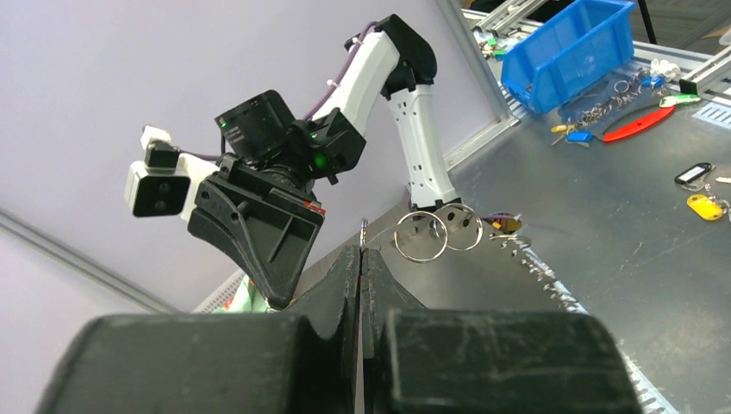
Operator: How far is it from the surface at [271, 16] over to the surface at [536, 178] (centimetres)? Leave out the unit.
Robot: 60.5
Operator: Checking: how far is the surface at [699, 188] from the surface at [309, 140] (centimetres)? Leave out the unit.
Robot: 55.5
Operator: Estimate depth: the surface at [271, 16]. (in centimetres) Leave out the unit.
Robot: 71.8
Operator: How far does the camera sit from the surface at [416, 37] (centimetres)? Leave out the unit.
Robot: 56.4
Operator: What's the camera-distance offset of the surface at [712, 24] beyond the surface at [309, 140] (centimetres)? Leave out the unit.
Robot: 138.7
